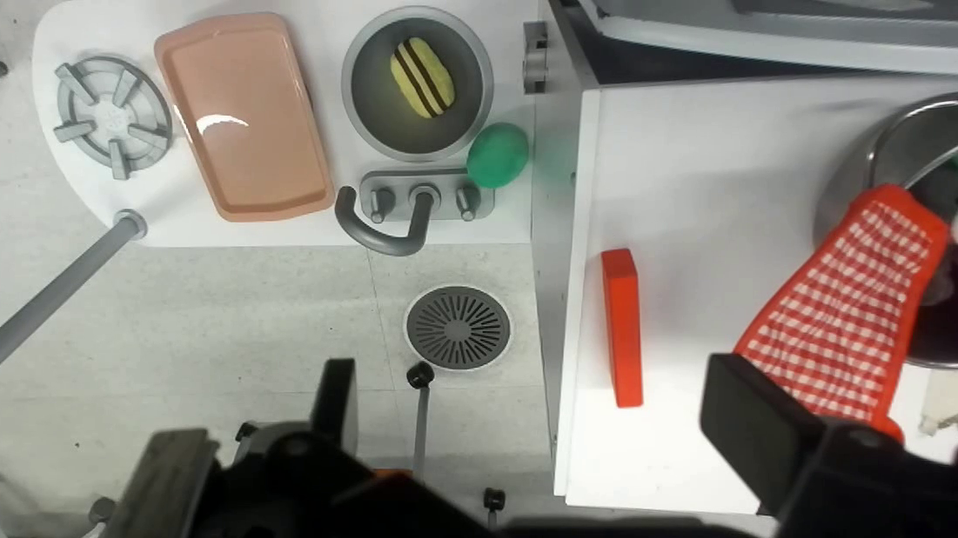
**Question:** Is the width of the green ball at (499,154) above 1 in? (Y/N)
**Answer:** Y

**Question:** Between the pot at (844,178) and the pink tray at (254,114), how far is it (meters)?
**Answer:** I'd say 0.578 m.

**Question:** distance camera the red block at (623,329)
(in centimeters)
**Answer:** The depth is 34.4 cm.

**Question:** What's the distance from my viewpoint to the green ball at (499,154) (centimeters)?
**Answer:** Its depth is about 66.2 cm.

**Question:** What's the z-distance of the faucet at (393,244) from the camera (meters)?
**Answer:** Its depth is about 0.615 m.

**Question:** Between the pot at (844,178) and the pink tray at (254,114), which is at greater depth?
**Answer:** The pink tray is the farther one.

